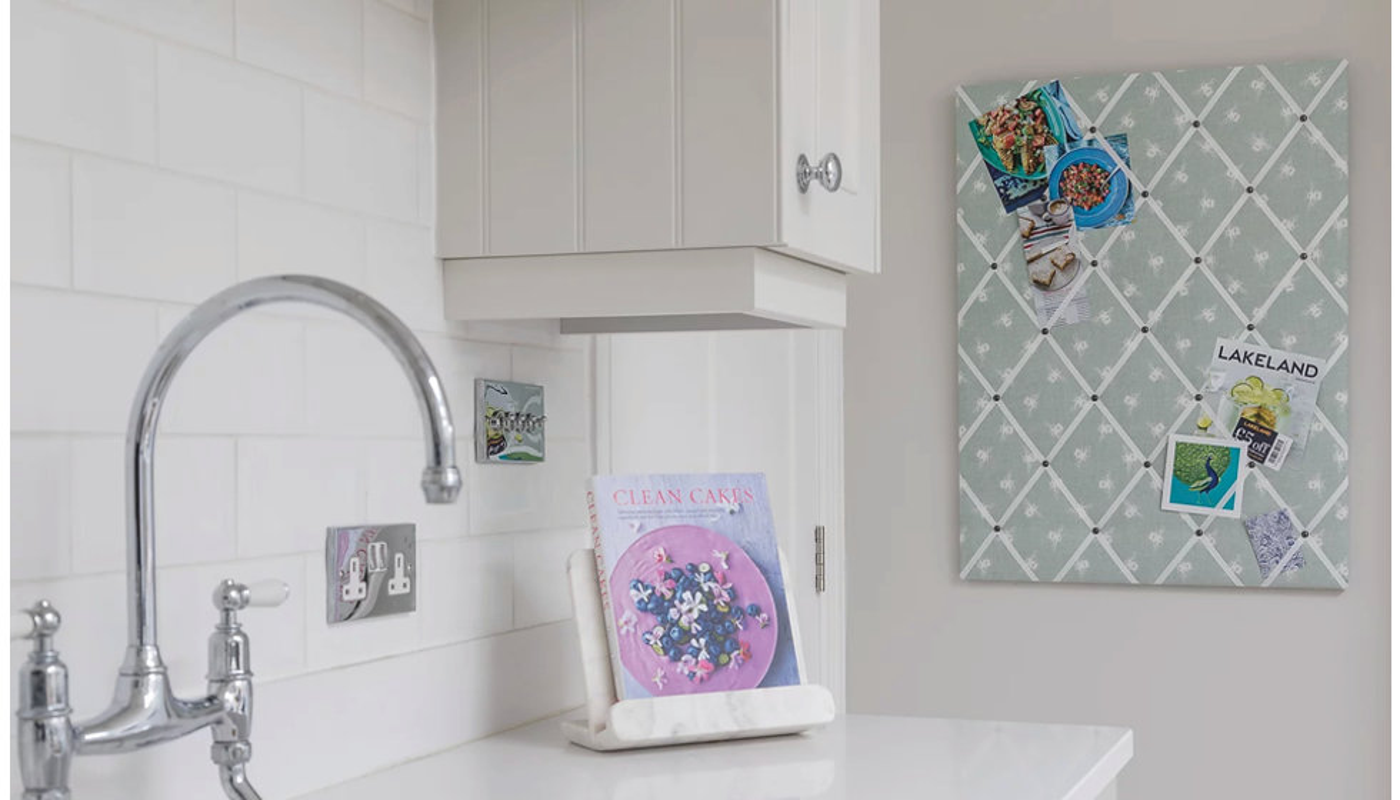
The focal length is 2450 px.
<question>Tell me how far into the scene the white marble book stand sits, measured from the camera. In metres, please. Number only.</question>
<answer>2.24</answer>
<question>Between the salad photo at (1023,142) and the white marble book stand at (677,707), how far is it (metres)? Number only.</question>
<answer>1.23</answer>
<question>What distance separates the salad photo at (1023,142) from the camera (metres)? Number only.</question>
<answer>3.21</answer>
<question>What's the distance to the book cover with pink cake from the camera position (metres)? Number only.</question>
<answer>2.32</answer>
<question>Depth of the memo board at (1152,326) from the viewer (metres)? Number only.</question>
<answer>3.17</answer>
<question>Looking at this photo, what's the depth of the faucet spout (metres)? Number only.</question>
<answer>1.84</answer>
